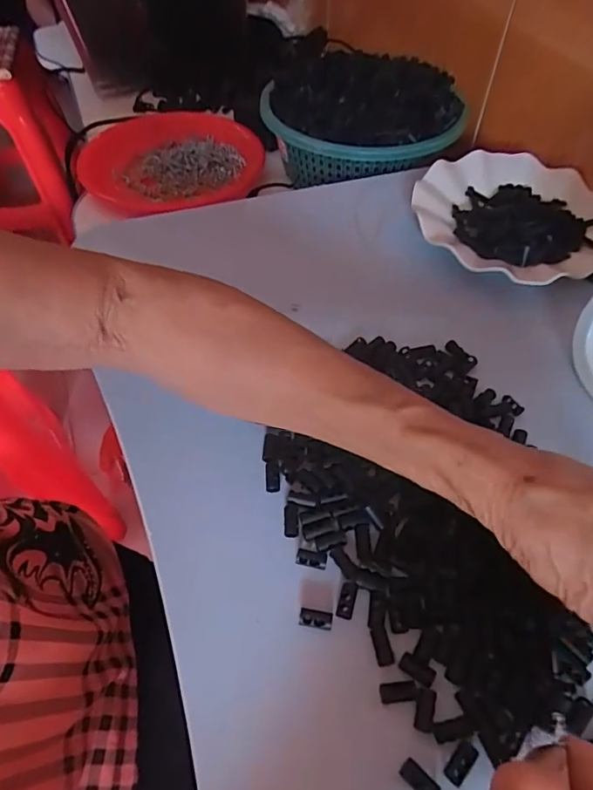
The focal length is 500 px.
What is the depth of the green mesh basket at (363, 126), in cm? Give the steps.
Edge pixels: (266, 128), (459, 94)
Actual size ≈ 22.8 cm
Size in the image = sqrt((459 - 266)^2 + (128 - 94)^2) = 196 px
Depth = focal length * actual size / size in the image = 500 * 22.8 / 196 = 58.2 cm
